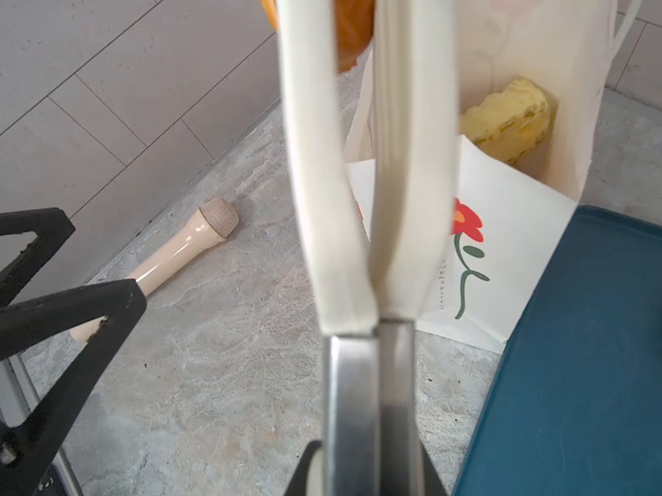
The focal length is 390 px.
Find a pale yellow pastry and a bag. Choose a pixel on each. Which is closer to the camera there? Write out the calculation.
Pale yellow pastry: pixel (510, 121), depth ~ 33.6 cm
Bag: pixel (513, 226), depth ~ 19.9 cm
Compare the depths: 19.9 < 33.6
Closer to the camera: bag
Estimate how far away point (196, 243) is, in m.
0.49
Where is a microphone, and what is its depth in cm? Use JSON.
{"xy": [185, 246], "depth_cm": 48.8}
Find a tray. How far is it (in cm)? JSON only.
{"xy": [603, 409], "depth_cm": 33.7}
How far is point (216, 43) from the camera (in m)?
0.57
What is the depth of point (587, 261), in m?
0.39
